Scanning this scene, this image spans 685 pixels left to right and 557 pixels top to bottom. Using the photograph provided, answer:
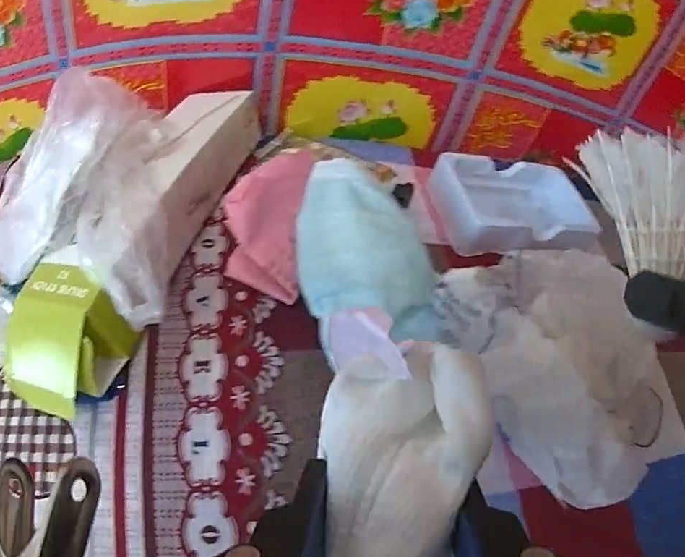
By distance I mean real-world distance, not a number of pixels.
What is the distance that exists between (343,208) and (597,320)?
15.1 cm

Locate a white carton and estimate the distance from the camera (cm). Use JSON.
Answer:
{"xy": [199, 171], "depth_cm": 23.7}

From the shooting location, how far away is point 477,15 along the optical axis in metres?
0.259

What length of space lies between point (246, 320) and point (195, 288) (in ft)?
0.117

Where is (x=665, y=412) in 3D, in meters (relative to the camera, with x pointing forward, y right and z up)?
(0.224, 0.212, -0.079)

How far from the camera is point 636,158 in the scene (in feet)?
0.424

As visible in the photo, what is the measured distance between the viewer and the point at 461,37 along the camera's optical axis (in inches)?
10.76

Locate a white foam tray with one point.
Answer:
(504, 209)

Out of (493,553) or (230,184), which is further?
(230,184)

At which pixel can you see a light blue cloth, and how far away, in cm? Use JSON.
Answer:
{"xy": [358, 256], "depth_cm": 21.1}

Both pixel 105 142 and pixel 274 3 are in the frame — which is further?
pixel 274 3

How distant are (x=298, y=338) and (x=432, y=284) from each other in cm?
7.2

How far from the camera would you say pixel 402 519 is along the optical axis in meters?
0.087

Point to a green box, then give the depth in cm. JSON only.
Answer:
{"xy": [57, 336], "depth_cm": 16.0}

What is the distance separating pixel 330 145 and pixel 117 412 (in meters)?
0.234

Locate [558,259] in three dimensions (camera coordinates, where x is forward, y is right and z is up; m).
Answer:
(0.236, 0.124, 0.015)

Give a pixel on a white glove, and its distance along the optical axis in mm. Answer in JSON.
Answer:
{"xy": [404, 452], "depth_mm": 92}

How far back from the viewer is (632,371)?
200 mm

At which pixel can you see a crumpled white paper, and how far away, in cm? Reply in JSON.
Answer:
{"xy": [569, 387], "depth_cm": 15.2}

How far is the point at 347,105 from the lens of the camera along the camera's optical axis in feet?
1.034

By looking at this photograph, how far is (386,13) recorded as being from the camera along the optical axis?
0.257 metres

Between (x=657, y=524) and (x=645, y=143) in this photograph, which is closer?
(x=645, y=143)

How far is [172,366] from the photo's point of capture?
0.654 feet
